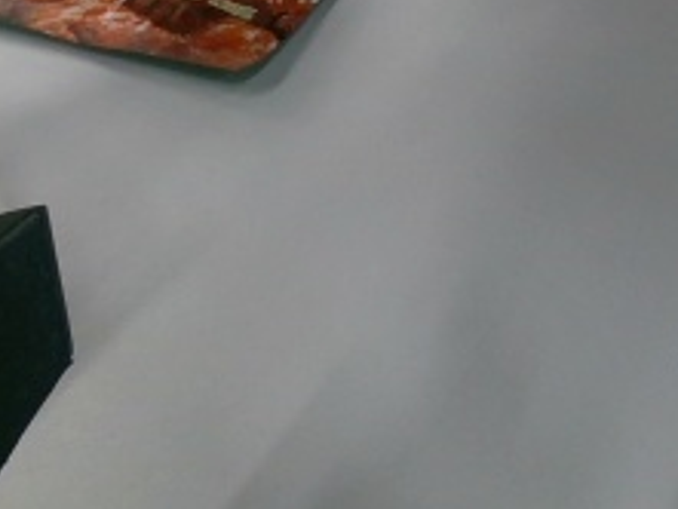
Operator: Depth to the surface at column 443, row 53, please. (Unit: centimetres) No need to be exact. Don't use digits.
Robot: Twenty-four centimetres
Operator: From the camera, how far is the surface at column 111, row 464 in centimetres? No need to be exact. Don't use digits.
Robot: Fifteen centimetres
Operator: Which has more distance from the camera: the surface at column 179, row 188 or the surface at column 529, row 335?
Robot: The surface at column 179, row 188
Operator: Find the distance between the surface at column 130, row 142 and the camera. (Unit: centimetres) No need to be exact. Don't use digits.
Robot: Twenty-one centimetres
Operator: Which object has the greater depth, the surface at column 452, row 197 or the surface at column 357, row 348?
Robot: The surface at column 452, row 197
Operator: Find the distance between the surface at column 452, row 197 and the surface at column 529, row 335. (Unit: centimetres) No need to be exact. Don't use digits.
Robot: Five centimetres
